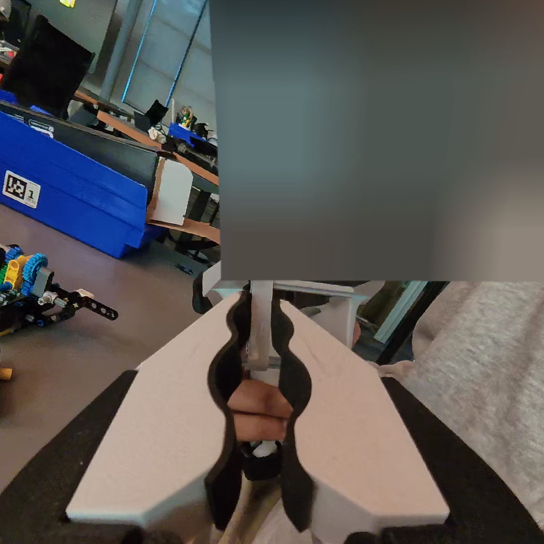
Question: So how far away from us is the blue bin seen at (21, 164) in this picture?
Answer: 48 cm

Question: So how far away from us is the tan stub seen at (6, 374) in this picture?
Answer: 23 cm

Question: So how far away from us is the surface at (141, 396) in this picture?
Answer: 8 cm

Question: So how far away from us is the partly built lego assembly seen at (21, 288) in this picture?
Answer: 28 cm

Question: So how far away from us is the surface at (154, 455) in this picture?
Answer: 7 cm

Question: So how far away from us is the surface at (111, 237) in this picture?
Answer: 51 cm

